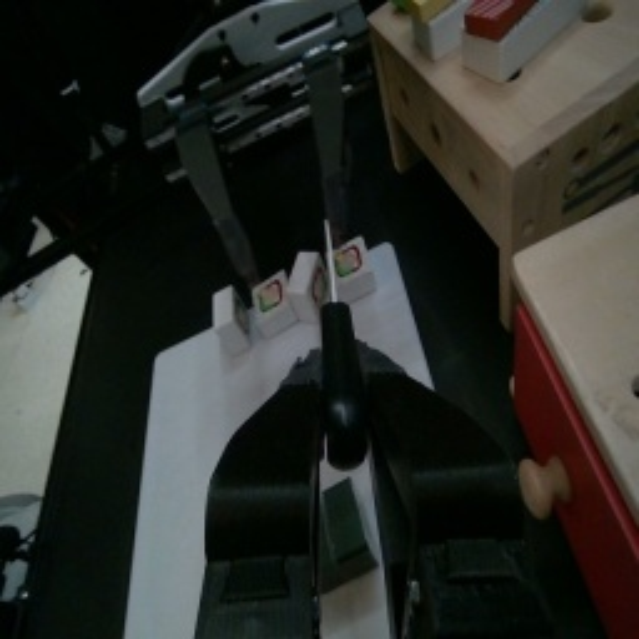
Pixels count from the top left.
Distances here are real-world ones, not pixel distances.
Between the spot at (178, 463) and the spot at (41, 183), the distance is 53.0 centimetres.
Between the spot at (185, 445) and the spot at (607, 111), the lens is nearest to the spot at (607, 111).
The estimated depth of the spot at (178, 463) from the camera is 33.4 centimetres.
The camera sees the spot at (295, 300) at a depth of 33.6 centimetres.
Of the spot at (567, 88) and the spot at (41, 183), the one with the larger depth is the spot at (41, 183).
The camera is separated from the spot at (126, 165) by 63.2 centimetres.
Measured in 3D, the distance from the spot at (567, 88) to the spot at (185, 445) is 33.3 centimetres.
